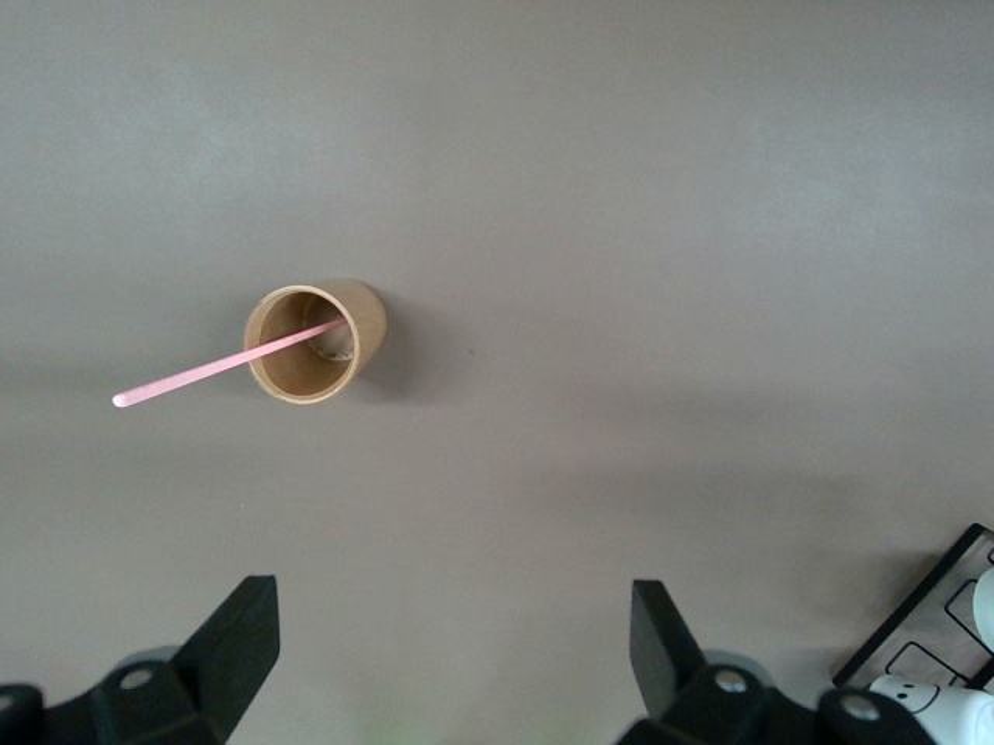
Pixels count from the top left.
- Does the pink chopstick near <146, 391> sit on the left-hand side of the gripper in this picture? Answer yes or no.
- Yes.
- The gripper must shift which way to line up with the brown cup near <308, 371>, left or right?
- Left.
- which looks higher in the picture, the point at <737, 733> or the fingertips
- The fingertips.
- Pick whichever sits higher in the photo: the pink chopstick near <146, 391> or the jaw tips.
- The pink chopstick near <146, 391>.
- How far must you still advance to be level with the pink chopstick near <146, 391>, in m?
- 0.165 m.
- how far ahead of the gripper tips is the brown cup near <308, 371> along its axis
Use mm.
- 320 mm.
